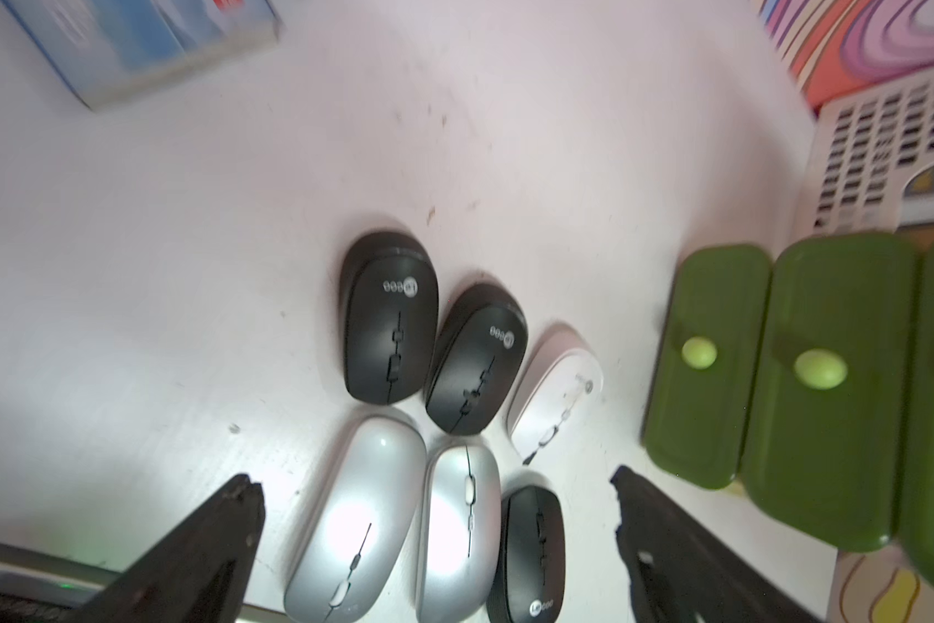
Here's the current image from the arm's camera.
Q: Determine the vertical component, in the gripper camera image, of the silver mice's offset from the gripper's pointing line. Round it.
A: 12 centimeters down.
Q: How much does the wrist need to advance for the fingertips to be even with the silver mice? Round it.
A: 7 centimeters.
Q: The silver mice sideways from the fingers: how far? Round it.
A: 4 centimeters left.
